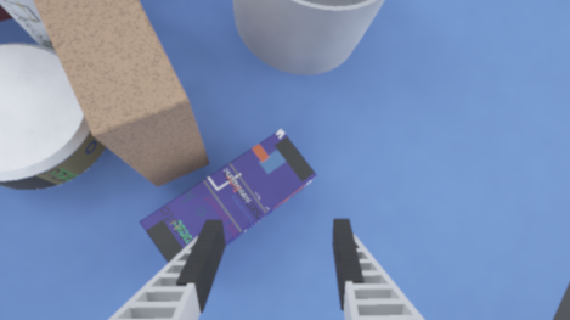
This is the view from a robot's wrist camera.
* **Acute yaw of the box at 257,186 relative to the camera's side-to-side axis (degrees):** 37°
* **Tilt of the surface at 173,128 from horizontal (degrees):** 90°
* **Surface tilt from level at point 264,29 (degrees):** 88°
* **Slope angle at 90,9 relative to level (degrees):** 0°
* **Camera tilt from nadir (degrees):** 18°
